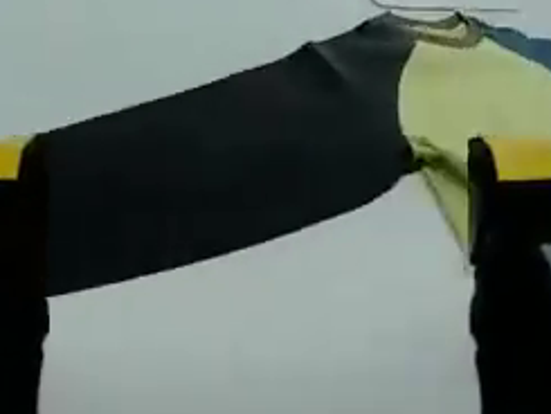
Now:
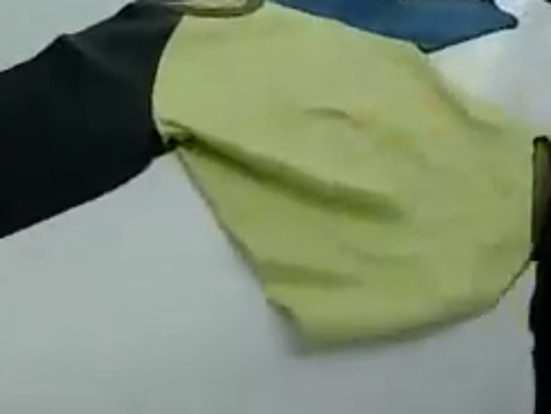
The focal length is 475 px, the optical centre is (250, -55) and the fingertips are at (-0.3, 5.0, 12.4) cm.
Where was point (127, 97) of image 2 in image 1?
[376, 113]
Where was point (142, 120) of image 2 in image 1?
[393, 137]
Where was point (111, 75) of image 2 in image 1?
[358, 88]
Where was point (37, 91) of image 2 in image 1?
[285, 95]
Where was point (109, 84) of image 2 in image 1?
[357, 97]
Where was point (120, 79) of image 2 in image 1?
[368, 94]
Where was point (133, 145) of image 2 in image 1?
[383, 161]
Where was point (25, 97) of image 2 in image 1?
[274, 100]
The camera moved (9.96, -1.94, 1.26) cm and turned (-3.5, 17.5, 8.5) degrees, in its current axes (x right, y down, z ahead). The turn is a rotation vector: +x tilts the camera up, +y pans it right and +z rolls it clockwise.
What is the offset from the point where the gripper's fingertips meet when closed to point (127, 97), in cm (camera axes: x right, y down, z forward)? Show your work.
Match in image 1: (376, 113)
Lens distortion: too large to triangulate
Estimated depth ~ 34.4 cm
Right of the camera ~ -9.6 cm
Down from the camera ~ 11.8 cm
Offset = (right, down, depth) - fingertips = (-9.6, 11.8, 34.4) - (-0.3, 5.0, 12.4) = (-9.3, 6.8, 22.0) cm
Is that point where the fingertips would close? no
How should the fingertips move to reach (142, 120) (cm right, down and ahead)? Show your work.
Match in image 1: (393, 137)
Lens distortion: too large to triangulate
Estimated depth ~ 32.6 cm
Right of the camera ~ -8.0 cm
Down from the camera ~ 12.9 cm
Offset = (right, down, depth) - fingertips = (-8.0, 12.9, 32.6) - (-0.3, 5.0, 12.4) = (-7.7, 7.9, 20.2) cm
Is that point where the fingertips would close? no
